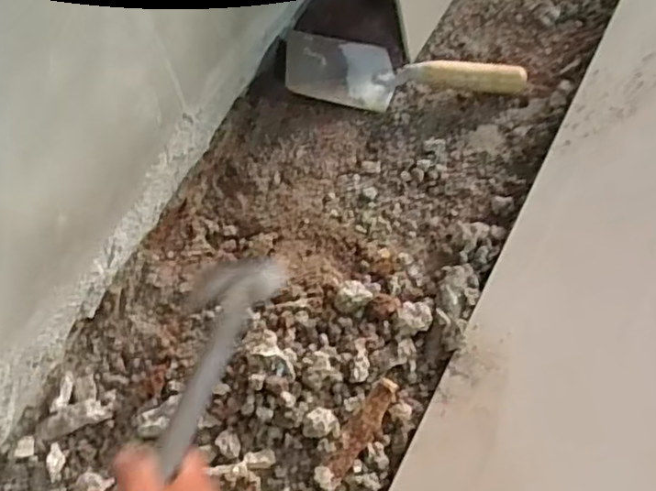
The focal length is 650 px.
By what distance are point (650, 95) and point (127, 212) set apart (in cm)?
59.8

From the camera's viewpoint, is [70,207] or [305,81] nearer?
[70,207]

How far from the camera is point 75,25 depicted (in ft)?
1.49

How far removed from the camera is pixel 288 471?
60.6 cm

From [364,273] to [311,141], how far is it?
0.18m

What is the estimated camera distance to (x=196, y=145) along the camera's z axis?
0.69 metres

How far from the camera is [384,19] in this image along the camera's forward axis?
88.1cm

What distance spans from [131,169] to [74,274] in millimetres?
110

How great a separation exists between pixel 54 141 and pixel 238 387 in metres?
0.27

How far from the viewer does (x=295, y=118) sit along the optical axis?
0.78 meters

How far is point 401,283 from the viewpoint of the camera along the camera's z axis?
0.69 meters

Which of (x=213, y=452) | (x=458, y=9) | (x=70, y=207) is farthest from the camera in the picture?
(x=458, y=9)

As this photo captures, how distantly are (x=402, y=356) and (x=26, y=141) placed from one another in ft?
1.26

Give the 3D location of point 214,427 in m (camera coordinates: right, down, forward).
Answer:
(-0.107, 0.171, 0.605)

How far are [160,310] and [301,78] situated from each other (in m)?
0.32

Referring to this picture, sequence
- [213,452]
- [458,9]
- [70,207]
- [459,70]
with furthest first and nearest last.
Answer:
[458,9], [459,70], [213,452], [70,207]

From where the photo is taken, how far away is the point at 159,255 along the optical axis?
69.9 centimetres

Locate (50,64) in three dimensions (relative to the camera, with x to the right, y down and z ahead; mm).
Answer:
(-195, -127, 450)

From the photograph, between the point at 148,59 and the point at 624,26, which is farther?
the point at 624,26

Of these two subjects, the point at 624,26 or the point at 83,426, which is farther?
the point at 624,26

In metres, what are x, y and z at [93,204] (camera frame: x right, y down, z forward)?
(-0.207, -0.036, 0.566)

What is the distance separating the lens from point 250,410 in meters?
0.60

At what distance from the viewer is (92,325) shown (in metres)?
0.67
